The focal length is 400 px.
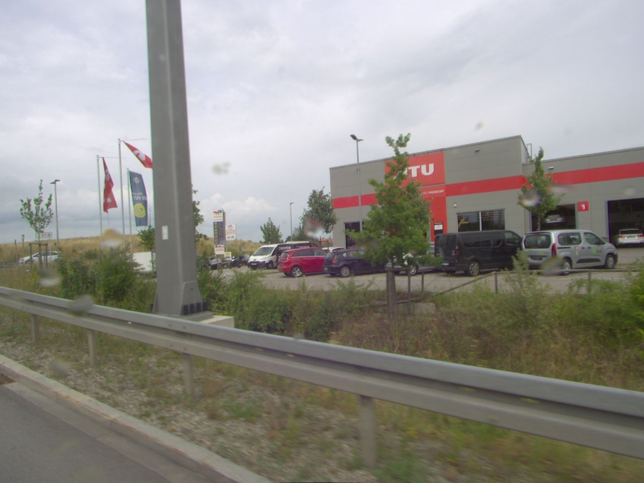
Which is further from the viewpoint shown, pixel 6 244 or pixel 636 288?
pixel 6 244

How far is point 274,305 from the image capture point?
1402 centimetres

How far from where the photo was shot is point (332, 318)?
1280cm

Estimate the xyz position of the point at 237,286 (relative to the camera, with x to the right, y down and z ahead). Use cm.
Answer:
(-353, 182, 1638)

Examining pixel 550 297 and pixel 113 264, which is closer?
pixel 550 297

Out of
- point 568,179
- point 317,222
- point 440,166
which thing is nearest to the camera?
point 317,222

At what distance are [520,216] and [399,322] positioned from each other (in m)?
24.2

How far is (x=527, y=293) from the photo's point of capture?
1029cm

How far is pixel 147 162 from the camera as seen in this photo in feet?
73.0

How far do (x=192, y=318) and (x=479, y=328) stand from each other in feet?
23.9

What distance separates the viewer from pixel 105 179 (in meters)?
25.4

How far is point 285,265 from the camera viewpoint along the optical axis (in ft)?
74.3

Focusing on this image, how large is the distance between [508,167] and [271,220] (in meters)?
32.1

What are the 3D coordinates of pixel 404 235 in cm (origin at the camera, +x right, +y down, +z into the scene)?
(242, -18, 1172)

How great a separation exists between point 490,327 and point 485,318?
0.25 metres

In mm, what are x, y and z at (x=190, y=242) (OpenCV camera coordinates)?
(-2113, 22, 6307)

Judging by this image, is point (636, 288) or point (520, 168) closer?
point (636, 288)

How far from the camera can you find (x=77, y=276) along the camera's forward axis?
14.8 m

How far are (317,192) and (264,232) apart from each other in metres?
29.0

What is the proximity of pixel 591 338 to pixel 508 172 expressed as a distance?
25239 mm

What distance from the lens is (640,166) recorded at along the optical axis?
28775mm

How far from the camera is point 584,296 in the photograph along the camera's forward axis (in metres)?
9.97

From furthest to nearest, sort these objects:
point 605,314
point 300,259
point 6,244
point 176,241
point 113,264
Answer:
point 6,244 > point 300,259 > point 113,264 > point 605,314 > point 176,241
